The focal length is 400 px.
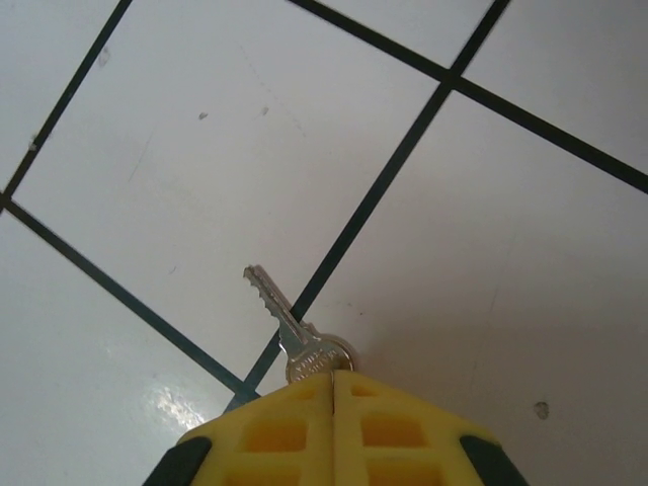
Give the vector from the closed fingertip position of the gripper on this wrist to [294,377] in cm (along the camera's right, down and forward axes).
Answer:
(-1.0, 0.0, 1.3)

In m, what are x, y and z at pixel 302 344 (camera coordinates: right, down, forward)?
(-0.006, 0.026, 0.106)

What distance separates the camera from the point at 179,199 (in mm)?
116

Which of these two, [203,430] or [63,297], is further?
[63,297]

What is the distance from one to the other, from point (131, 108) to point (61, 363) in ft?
0.263

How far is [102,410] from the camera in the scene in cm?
11.6

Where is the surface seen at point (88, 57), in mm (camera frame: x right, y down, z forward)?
(-74, -60, 125)

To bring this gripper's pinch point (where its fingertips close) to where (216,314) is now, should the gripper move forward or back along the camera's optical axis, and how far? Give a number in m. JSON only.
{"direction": "forward", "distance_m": 0.018}

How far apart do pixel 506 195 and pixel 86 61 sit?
132 millimetres

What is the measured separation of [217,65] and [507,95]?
0.081 m

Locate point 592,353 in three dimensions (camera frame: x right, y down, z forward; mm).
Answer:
(64, 25, 94)

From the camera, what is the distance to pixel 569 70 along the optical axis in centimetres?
9.9

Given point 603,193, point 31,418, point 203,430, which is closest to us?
point 203,430

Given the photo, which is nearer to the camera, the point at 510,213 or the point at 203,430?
the point at 203,430

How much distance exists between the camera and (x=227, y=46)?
0.117 meters

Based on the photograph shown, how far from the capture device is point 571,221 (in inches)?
3.81

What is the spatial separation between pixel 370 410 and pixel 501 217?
59mm

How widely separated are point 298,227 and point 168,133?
49 mm

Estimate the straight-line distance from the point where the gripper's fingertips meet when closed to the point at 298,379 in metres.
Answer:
0.016

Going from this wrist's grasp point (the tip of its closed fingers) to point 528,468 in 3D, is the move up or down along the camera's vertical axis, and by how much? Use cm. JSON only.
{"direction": "down", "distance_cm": 1.8}

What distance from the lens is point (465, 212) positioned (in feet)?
0.333

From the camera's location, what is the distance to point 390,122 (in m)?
0.106

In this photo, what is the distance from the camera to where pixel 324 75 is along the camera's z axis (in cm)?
11.1

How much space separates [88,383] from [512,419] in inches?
4.62

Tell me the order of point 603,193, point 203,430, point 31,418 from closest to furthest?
point 203,430 < point 603,193 < point 31,418

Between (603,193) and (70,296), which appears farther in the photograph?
(70,296)

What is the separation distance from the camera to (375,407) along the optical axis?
0.238 ft
